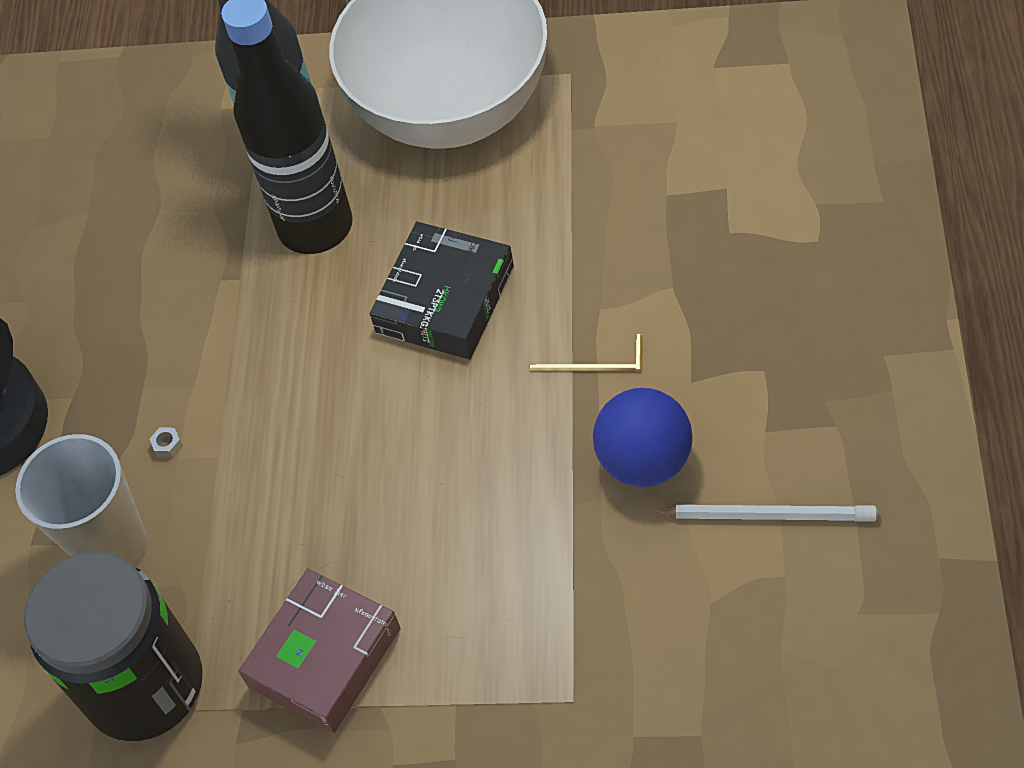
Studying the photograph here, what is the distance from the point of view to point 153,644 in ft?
3.315

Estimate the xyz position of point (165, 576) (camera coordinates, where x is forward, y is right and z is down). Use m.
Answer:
(1.150, -0.238, 0.132)

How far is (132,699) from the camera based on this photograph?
1.029 metres

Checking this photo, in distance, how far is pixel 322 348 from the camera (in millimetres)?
1235

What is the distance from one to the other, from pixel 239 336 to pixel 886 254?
48.1 cm

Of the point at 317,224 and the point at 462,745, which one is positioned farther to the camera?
the point at 317,224

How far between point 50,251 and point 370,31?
1.004 feet

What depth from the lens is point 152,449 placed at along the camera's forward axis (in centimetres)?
120.5

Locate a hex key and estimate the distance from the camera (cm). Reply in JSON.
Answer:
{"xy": [598, 367], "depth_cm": 119.8}

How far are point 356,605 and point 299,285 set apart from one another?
28.7 centimetres

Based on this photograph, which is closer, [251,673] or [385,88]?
[251,673]

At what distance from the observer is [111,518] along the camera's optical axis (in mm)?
1086

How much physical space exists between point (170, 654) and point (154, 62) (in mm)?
578

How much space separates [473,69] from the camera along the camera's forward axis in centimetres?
135.8

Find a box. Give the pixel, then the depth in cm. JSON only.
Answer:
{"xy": [320, 650], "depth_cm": 107.7}

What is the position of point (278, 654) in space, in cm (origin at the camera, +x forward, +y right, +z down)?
(107.9, -15.0, 17.4)

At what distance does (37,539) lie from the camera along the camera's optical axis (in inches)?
46.29

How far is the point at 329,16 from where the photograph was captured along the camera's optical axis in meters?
2.616

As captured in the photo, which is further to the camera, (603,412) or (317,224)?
(317,224)
